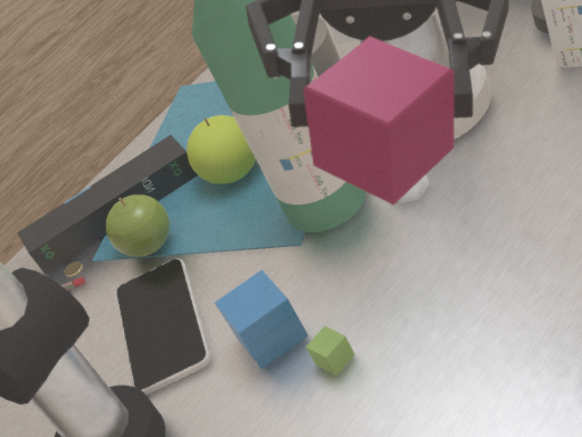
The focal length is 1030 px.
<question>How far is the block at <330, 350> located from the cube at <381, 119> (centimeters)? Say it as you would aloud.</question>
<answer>Forty-four centimetres.</answer>
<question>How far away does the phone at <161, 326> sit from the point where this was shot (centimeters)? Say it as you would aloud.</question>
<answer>One hundred two centimetres.</answer>
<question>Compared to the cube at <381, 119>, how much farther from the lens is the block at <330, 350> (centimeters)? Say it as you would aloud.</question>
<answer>Forty-one centimetres.</answer>
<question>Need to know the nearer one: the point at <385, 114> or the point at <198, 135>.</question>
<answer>The point at <385, 114>.</answer>
